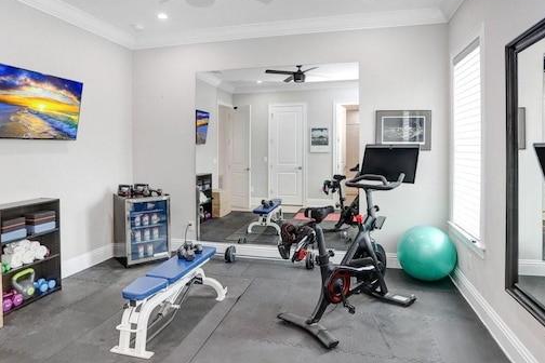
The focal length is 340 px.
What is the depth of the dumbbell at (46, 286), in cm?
348.8
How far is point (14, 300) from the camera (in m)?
3.16
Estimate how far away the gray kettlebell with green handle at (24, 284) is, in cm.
331.8
